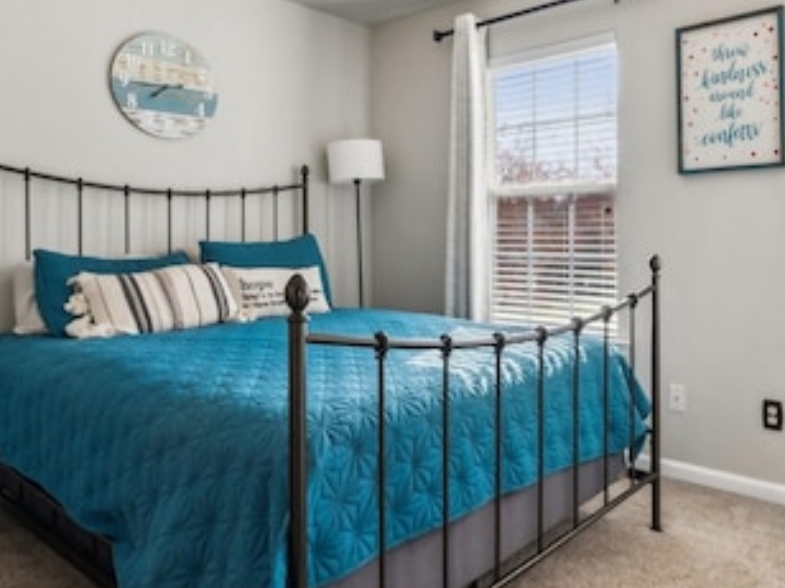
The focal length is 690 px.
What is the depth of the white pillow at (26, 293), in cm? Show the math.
Endpoints: (19, 262), (36, 334)
Actual span ≈ 28.5 cm
Span in the image = sqrt((36 - 19)^2 + (334 - 262)^2) = 74 px
Distance = focal length * actual span / span in the image = 690 * 28.5 / 74 = 265.7 cm
